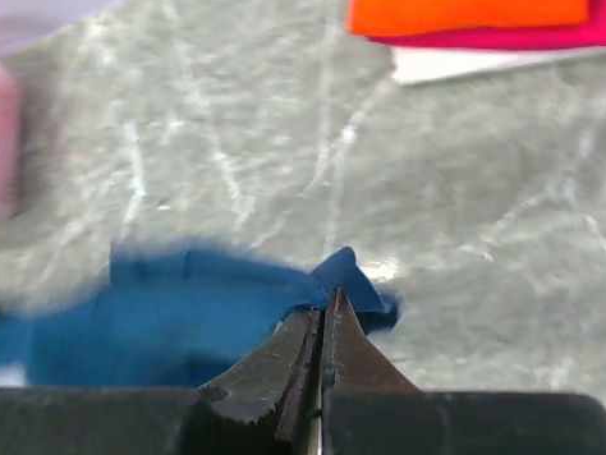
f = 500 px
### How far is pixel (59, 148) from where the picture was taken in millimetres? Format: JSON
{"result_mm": 679}

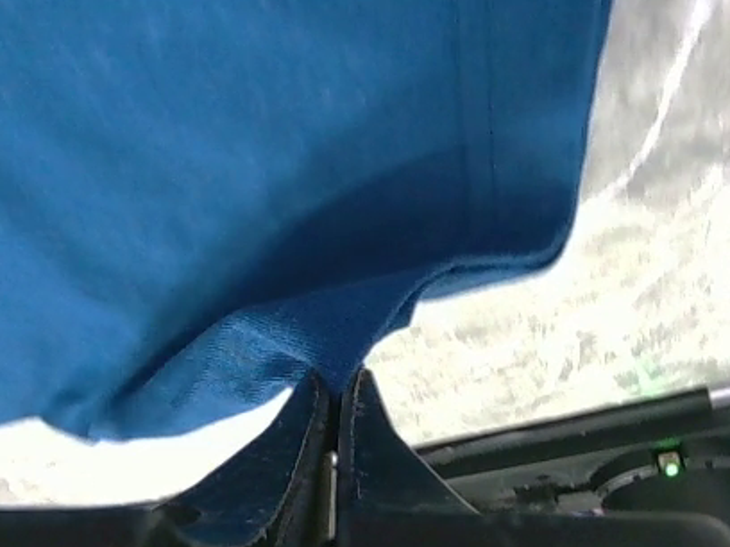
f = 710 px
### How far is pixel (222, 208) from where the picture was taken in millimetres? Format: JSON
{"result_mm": 169}

